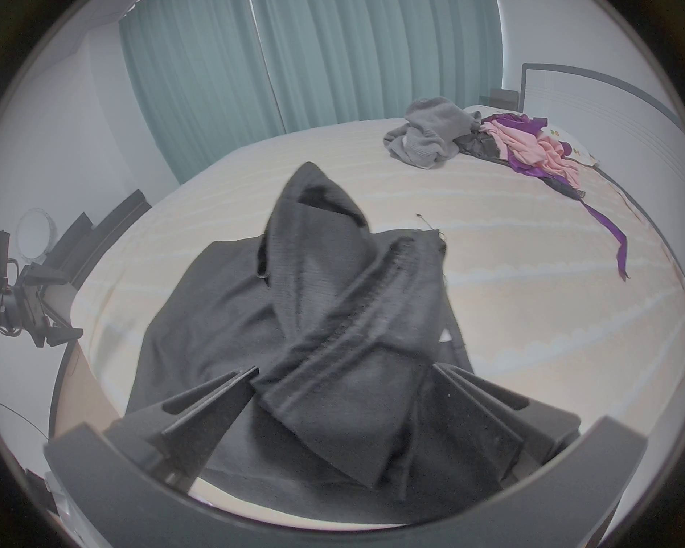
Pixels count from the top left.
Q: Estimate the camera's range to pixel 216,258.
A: 18.8 cm.
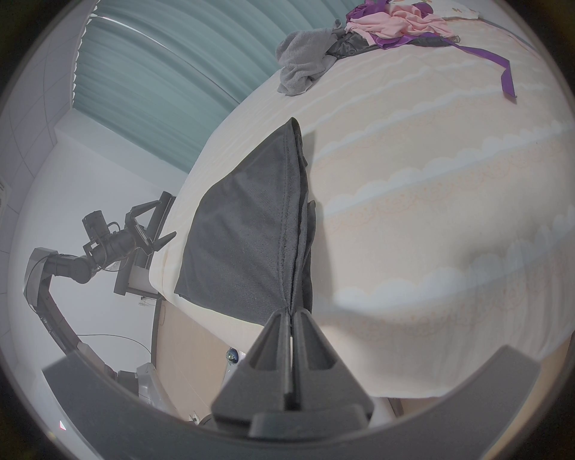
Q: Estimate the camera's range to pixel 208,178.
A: 47.7 cm.
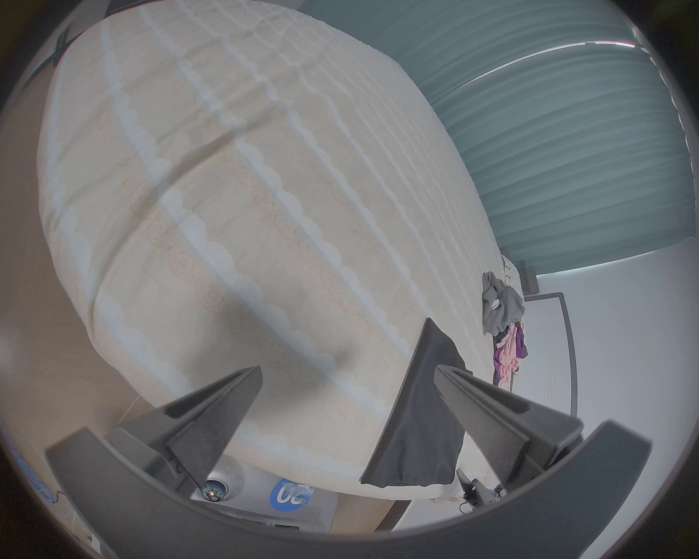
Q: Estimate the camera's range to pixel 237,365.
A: 10.7 cm.
